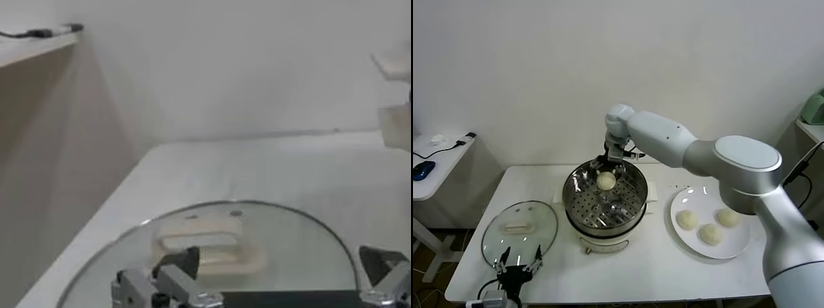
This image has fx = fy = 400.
Q1. Looking at this photo, what's the depth of the point at <82, 172>? (Unit: centimeters)
A1. Maybe 81.0 centimetres.

Q2. From the viewpoint of this shot, is the point at <214, 30> under 100 centimetres away?
A2. Yep.

Q3. the depth at the point at <188, 64>? (Unit: centimeters)
A3. The depth is 68.1 centimetres.

Q4. Of the two, the point at <178, 218> and the point at <241, 148>, which one is farther back?
A4. The point at <241, 148> is the more distant one.

Q5. Distance, the point at <214, 30> to the point at <241, 148>? (Unit: centimeters)
A5. I'd say 19.5 centimetres.

Q6. How far apart are the point at <188, 64> and the point at <272, 164> in real space, point to point? (Unit: centimeters)
A6. ~22.5 centimetres

